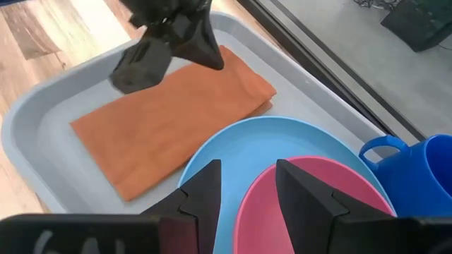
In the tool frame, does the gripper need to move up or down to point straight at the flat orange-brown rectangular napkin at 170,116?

It's down in the gripper's frame.

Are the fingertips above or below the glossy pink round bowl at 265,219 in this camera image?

In the camera image, the fingertips are above the glossy pink round bowl at 265,219.

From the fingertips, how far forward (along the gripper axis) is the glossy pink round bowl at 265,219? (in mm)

Around 82 millimeters forward.

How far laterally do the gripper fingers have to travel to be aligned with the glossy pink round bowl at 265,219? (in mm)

Maybe 26 millimeters to the right.

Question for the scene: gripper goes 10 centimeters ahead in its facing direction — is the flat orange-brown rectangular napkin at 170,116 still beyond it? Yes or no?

Yes.

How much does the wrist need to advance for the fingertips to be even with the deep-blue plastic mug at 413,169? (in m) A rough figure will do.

Close to 0.12 meters.

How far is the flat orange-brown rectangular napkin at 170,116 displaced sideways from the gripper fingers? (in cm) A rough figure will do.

My estimate is 8 centimeters to the left.

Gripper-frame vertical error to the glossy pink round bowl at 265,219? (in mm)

Go 104 millimeters down.

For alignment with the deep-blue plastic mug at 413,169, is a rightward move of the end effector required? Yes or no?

Yes.

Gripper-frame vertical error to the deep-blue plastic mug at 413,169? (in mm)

The gripper should go 73 millimeters down.

